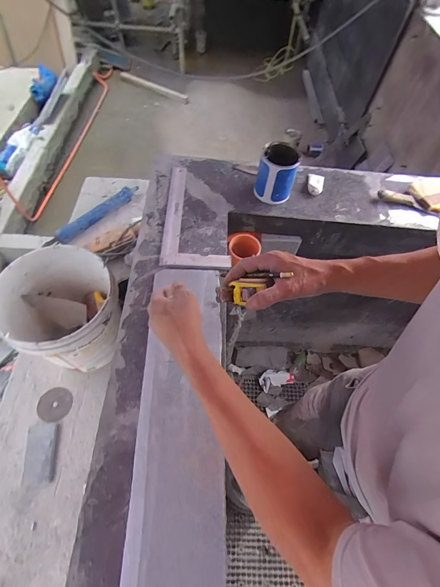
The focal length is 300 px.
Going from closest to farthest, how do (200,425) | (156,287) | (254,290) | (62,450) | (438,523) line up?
(438,523), (254,290), (200,425), (156,287), (62,450)

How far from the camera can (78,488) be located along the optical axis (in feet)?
2.730

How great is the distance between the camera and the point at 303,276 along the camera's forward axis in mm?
412

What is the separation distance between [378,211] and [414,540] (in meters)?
0.832

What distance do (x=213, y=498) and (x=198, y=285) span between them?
0.394 meters

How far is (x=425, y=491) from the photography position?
192 millimetres

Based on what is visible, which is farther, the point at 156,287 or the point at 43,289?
the point at 43,289

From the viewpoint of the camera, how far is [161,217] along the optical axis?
784 millimetres

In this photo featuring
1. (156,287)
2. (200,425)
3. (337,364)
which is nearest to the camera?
(200,425)

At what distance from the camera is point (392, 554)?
0.176 metres

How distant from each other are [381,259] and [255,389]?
1.451 meters

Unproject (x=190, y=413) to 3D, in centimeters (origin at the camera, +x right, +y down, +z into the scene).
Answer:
(-5.2, 20.9, 51.5)

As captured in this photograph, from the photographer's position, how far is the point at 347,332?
1673 mm

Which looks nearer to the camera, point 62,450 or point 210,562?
point 210,562

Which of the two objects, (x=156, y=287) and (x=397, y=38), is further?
(x=397, y=38)

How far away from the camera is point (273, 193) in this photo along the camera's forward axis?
0.798 m

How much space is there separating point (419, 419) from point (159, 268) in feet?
1.882

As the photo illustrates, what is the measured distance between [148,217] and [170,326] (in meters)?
0.491

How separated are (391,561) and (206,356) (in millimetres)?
231

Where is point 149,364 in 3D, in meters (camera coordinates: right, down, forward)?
(-0.133, 0.133, 0.556)

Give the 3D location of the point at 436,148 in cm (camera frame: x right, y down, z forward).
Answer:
(118.8, -79.6, 162.5)

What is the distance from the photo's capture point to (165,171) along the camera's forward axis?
87.8 cm

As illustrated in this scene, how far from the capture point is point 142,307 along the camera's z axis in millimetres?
638
